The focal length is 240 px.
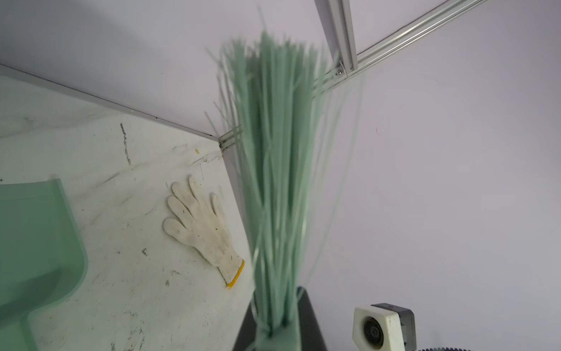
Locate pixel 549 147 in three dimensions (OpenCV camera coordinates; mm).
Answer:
(519, -52, 461)

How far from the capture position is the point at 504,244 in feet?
1.59

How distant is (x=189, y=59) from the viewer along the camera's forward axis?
39.6 centimetres

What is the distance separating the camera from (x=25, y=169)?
0.860 feet

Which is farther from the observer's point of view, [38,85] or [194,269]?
[194,269]

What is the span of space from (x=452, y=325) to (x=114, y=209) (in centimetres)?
66.5

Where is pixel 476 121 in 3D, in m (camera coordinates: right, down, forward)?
(0.415, -0.107, 0.504)

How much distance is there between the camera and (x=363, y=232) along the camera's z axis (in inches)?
22.96

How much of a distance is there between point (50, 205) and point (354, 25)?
1.770 ft

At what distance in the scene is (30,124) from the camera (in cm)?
28.0

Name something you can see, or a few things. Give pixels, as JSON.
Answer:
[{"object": "mint-green brush", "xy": [278, 162]}]

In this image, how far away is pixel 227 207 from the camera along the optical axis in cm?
58.1

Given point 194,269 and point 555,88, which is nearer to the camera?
point 194,269

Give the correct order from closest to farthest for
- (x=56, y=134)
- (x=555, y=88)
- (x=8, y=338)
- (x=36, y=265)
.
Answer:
(x=8, y=338), (x=36, y=265), (x=56, y=134), (x=555, y=88)

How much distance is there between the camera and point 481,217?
499 mm

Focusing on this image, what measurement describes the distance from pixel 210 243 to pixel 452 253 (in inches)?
19.81

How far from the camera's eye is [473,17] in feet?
1.66

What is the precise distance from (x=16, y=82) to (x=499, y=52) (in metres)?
0.81
